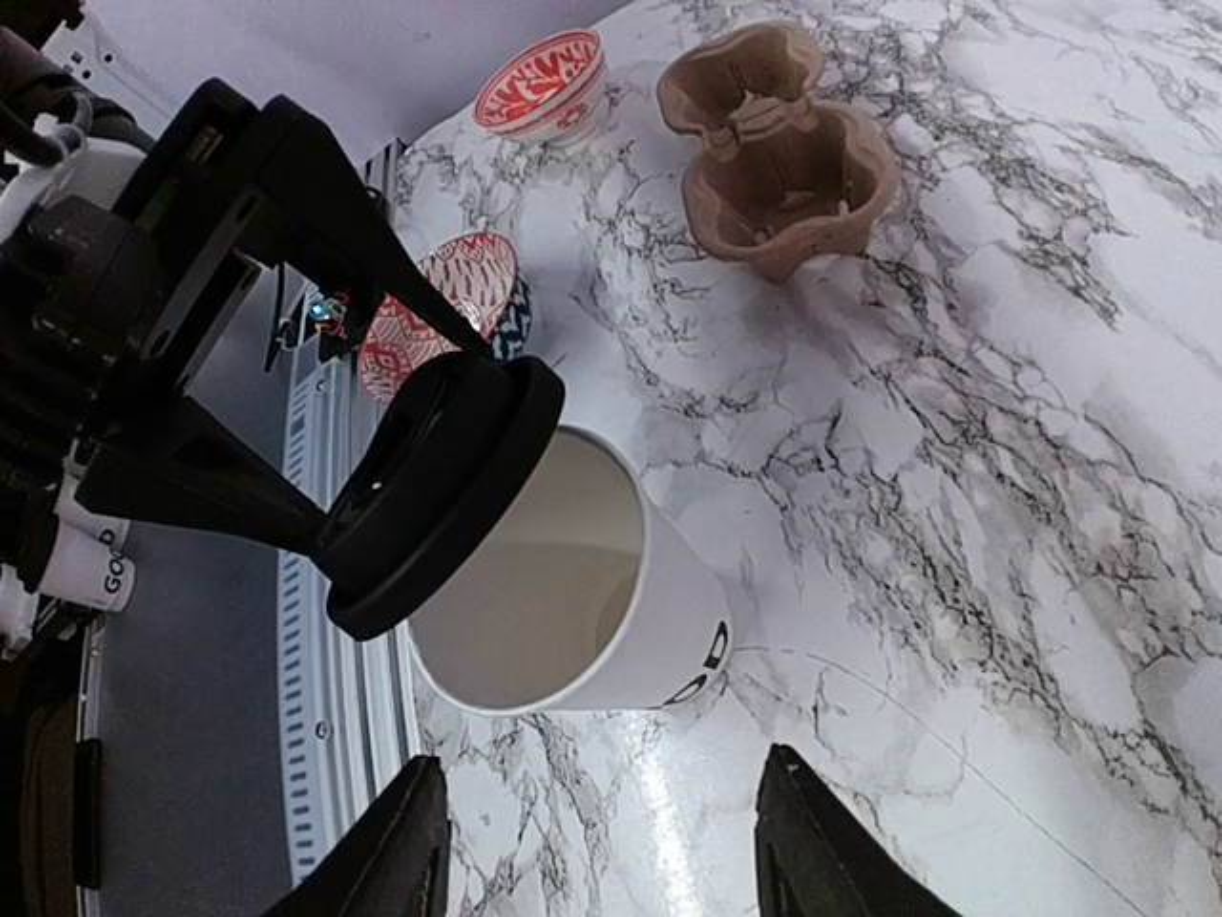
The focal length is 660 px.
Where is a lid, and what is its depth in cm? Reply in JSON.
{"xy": [468, 425], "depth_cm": 14.0}
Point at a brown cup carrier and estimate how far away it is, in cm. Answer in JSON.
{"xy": [791, 180], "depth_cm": 32.9}
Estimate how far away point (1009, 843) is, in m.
0.168
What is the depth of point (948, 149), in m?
0.299
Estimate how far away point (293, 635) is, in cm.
39.9
